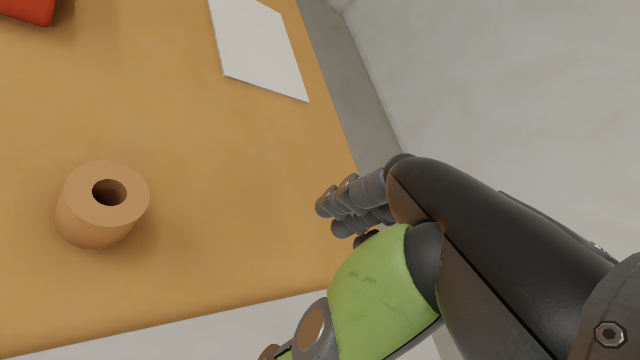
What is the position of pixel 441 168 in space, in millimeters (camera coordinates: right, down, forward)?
(41, -4, 111)

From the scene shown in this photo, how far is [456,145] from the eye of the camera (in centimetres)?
242.9

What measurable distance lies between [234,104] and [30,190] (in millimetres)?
310

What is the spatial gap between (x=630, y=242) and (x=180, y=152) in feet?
7.369

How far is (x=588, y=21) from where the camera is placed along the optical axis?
1.925 m

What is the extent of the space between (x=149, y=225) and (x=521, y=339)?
39.0 cm

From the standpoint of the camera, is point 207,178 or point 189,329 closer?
point 189,329

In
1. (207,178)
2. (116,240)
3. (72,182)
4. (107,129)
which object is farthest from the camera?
(207,178)

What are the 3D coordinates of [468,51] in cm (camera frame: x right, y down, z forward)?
(109.2, -94.5, 242.1)

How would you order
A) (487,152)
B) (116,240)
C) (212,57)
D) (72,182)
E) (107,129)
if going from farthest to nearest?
1. (487,152)
2. (212,57)
3. (107,129)
4. (116,240)
5. (72,182)

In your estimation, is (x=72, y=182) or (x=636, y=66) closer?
(x=72, y=182)

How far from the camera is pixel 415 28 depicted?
2761 millimetres

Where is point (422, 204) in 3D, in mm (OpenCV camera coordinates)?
(31, 7, 98)

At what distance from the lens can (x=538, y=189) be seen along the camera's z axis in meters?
2.036

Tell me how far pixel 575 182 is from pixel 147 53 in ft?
7.383

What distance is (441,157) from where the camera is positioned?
2.504 meters

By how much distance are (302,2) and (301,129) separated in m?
2.645

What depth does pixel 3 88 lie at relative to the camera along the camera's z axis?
0.342 m

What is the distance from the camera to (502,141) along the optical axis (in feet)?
7.236

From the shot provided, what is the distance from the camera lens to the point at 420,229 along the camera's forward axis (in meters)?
0.090

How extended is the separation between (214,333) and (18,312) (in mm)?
166

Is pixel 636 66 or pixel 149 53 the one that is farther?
pixel 636 66

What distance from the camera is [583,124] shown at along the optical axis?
190.2cm
